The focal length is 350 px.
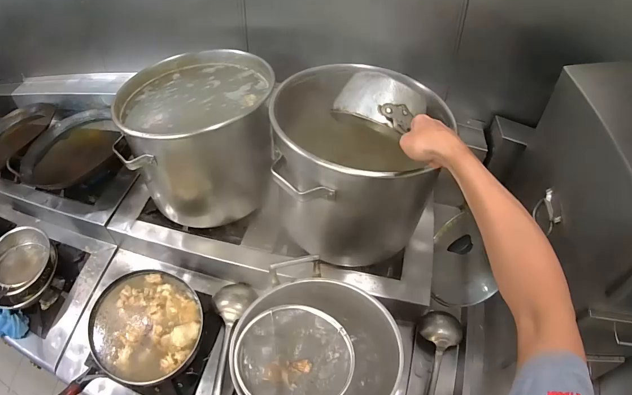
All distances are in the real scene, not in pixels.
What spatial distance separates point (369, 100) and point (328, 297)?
0.383m

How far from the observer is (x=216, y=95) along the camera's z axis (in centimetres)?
71.5

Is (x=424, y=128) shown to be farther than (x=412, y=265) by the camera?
No

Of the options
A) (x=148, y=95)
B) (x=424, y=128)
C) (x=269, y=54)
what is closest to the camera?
(x=424, y=128)

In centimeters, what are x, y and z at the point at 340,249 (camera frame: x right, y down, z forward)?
(5.7, 11.8, 78.9)

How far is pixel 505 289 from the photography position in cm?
34.1

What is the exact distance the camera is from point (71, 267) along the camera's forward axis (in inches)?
32.89

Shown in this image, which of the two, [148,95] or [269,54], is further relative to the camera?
[269,54]

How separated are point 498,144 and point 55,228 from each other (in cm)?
135.5

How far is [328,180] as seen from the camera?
1.925 ft

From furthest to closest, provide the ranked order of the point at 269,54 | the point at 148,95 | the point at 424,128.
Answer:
the point at 269,54, the point at 148,95, the point at 424,128

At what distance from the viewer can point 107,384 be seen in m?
0.632

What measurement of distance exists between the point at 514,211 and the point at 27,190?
4.242 feet

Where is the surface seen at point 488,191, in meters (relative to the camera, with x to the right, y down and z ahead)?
(0.196, -0.009, 0.358)

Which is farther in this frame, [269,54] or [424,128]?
[269,54]

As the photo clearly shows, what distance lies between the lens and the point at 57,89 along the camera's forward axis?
99.7cm

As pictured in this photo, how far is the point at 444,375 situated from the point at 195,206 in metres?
0.719

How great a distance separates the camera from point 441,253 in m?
0.895

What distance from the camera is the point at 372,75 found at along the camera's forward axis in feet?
2.061

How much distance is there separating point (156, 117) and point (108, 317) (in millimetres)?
466

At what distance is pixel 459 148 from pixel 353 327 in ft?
1.422

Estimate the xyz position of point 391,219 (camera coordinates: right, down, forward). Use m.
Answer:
(0.160, 0.046, 0.717)

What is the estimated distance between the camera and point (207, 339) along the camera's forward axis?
74.0 centimetres
